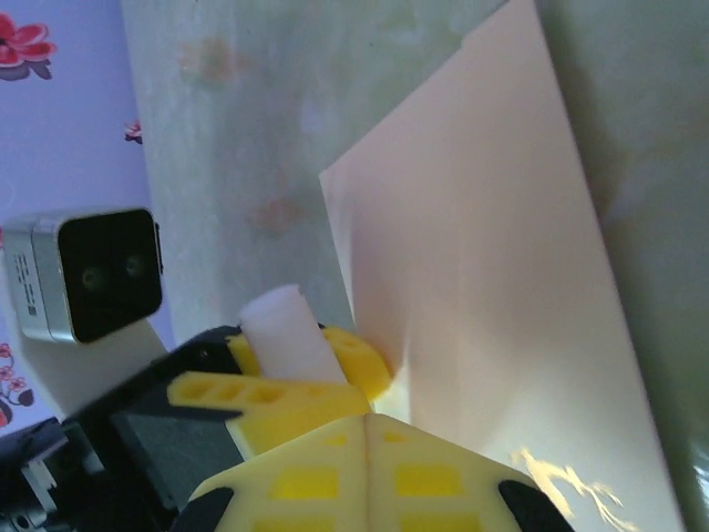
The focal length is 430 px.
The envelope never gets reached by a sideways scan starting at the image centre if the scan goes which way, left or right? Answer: left
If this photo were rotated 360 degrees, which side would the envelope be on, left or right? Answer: right
